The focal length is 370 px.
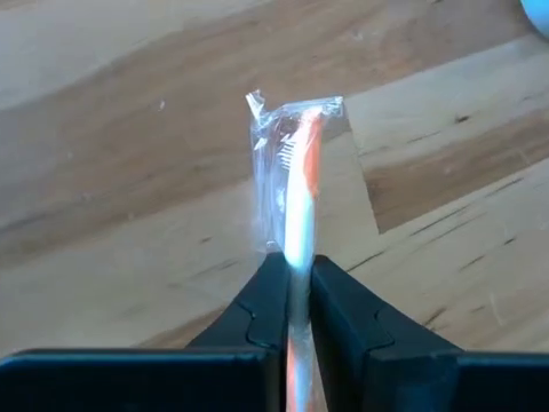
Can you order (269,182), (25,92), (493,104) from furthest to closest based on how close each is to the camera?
(493,104) → (269,182) → (25,92)

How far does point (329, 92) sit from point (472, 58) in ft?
0.17

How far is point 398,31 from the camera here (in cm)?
11.0

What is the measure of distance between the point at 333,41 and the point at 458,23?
0.04 metres

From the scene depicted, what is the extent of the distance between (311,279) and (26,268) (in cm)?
6.8

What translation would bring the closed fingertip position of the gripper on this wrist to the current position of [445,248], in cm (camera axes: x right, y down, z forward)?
(5.1, -0.6, 1.6)

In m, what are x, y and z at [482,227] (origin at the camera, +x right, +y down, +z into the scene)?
(0.071, 0.007, 0.130)

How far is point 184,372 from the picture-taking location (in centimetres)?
3.4

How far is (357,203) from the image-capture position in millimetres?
112

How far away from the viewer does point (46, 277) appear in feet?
0.28

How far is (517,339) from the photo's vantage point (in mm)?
143

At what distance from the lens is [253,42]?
96mm

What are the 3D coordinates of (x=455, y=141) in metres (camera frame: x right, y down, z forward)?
(0.058, -0.021, 0.121)

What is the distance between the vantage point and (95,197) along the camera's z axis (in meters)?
0.09

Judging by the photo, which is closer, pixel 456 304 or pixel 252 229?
pixel 252 229

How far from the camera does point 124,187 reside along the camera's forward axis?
9.0cm

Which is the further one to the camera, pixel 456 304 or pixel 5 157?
pixel 456 304

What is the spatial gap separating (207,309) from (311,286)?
0.104ft

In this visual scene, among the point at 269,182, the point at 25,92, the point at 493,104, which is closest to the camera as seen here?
the point at 25,92

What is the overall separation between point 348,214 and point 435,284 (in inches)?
1.67

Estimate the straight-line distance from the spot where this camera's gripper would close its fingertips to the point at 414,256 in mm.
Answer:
42

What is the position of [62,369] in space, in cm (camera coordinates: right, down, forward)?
(-2.0, 1.5, 3.3)

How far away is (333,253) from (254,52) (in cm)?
6.1

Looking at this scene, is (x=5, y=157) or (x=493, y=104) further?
(x=493, y=104)

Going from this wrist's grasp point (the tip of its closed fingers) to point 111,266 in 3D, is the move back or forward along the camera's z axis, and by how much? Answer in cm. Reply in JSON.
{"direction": "back", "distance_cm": 1.9}

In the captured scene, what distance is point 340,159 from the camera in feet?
0.36

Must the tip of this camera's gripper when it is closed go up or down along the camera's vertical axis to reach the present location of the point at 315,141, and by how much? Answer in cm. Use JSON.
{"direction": "up", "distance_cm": 3.8}
